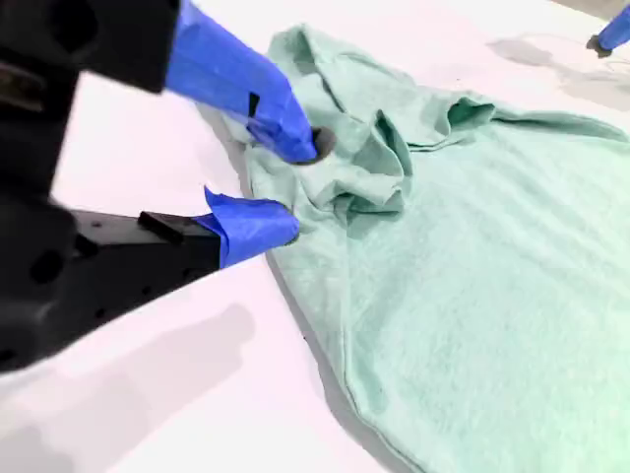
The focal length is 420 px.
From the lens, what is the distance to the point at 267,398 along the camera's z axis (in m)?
0.131

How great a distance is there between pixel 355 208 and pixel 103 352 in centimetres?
11.2

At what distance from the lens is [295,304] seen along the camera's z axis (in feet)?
0.513

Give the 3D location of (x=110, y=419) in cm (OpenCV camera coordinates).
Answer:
(-6.4, 5.9, 12.2)

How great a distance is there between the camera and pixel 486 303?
0.543 ft

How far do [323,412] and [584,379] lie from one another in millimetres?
90

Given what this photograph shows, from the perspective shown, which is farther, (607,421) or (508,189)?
(508,189)

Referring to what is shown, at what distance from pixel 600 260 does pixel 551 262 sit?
24 millimetres

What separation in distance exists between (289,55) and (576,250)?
0.699 ft

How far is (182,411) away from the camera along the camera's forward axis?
126mm

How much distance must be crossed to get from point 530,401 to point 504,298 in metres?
0.043

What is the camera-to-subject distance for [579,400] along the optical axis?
0.142 meters

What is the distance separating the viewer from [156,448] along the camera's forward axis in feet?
0.386

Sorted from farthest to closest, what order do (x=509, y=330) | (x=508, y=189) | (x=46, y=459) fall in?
(x=508, y=189) → (x=509, y=330) → (x=46, y=459)

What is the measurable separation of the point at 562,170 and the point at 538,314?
114mm

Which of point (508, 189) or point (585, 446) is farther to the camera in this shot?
point (508, 189)

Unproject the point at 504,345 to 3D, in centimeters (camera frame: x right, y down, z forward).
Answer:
(6.0, 4.6, 15.3)

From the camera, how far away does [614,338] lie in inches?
6.36

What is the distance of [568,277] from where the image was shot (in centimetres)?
18.0

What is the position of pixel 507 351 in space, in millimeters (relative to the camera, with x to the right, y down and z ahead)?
(60, 48, 151)

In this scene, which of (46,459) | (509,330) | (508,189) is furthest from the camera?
(508,189)

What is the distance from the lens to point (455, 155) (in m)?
0.241

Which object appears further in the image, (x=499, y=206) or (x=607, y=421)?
(x=499, y=206)
